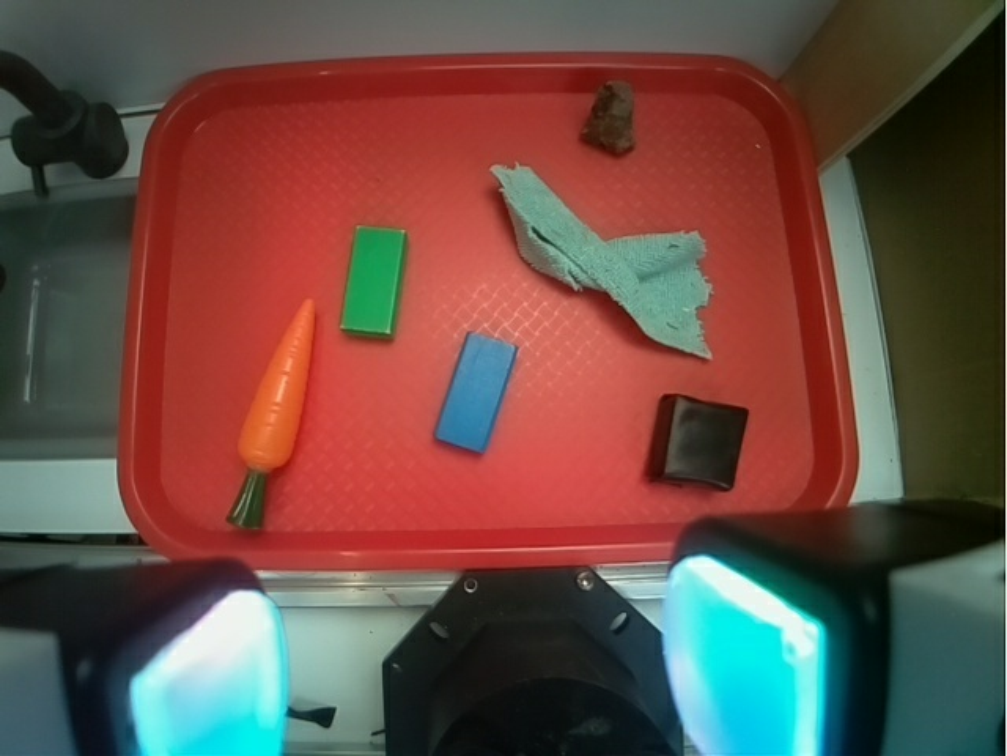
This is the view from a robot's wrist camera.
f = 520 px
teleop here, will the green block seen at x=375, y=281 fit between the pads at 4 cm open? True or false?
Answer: true
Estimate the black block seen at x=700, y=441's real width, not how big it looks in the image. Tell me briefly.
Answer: My estimate is 4.6 cm.
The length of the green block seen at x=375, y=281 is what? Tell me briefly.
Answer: Estimated 6.2 cm.
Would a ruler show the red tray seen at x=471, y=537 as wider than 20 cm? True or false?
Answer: true
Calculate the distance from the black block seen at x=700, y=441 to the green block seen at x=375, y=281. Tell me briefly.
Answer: Just about 19.8 cm.
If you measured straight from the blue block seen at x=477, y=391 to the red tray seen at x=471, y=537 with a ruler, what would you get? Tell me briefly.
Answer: It comes to 8.0 cm.
